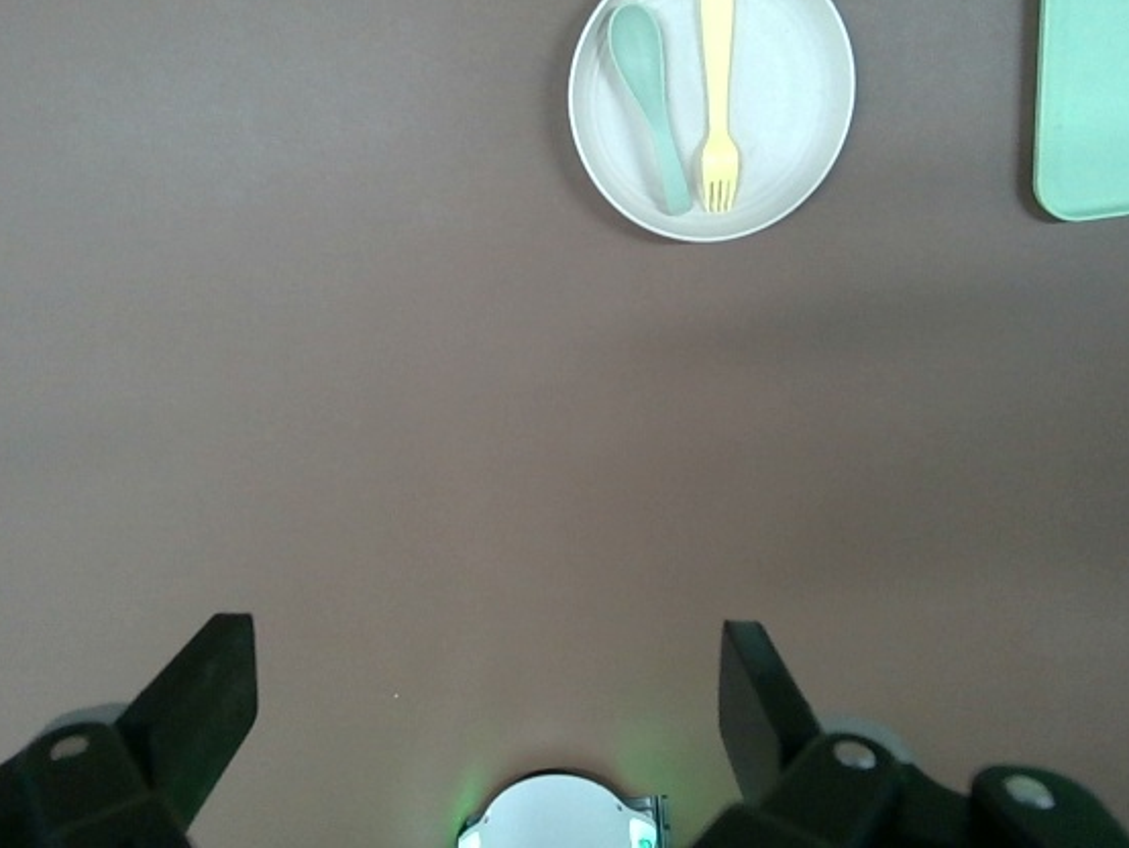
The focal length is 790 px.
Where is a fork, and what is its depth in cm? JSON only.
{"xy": [720, 160], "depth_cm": 57.1}
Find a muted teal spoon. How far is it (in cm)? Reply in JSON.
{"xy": [634, 31], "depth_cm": 54.8}
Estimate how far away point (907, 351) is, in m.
0.622
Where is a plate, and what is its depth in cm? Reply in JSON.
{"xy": [791, 54], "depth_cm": 55.9}
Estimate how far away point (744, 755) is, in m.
0.132
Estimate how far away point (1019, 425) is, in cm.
63.8
